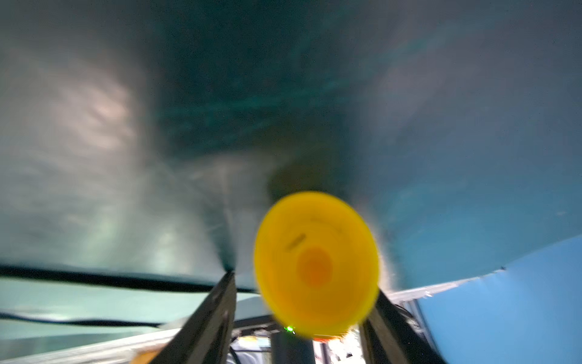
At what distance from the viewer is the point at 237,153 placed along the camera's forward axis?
0.137 ft

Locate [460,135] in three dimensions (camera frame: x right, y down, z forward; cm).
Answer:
(4.1, -0.8, 4.9)

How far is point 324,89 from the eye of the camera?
0.034m

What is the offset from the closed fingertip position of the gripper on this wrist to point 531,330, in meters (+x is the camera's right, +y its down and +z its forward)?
(0.306, 0.144, 0.169)

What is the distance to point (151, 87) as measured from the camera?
29 millimetres

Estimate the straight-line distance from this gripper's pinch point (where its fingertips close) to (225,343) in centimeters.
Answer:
3.8

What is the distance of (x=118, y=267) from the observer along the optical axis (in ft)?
0.236

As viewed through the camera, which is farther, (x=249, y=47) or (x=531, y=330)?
(x=531, y=330)

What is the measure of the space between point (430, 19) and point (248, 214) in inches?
2.18

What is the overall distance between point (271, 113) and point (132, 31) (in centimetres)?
2.0

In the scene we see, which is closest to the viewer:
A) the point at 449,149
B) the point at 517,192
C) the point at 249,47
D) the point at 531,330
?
the point at 249,47

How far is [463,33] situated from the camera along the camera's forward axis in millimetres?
31

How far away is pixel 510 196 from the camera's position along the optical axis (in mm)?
81

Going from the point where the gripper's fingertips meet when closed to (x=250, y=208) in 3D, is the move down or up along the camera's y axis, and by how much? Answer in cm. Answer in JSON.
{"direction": "up", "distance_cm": 4.1}

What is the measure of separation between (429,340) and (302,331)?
24.02 inches

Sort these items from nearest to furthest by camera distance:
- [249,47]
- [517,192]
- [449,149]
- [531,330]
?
[249,47], [449,149], [517,192], [531,330]

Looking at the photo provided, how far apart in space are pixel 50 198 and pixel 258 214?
0.149 ft

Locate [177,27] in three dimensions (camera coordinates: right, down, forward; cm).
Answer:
(-1.4, -1.6, 2.4)

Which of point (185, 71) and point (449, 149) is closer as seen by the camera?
point (185, 71)

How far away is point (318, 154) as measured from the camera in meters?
0.046

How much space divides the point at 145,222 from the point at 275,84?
49mm

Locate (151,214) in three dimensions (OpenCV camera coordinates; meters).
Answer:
(-0.035, 0.010, 0.051)

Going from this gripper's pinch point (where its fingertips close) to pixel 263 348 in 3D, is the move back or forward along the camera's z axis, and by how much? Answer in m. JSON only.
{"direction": "forward", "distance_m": 0.323}

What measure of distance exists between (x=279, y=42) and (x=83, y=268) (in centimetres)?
9.1

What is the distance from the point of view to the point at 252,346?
41.2 cm

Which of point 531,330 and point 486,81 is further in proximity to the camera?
point 531,330

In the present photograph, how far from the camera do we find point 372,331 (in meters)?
0.076
